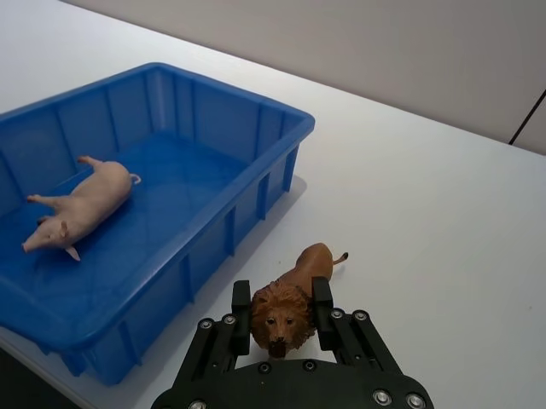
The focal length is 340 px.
Pixel <20, 185> is how far from the camera (centimetres)? Round it. Answer in JSON.
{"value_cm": 25}
Depth reading at pixel <403, 214> (centimetres)? Round it. Answer in JSON.
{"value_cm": 32}
From the camera, how far is pixel <487, 282> (centimetres)? Round it. Answer in JSON.
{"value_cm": 27}
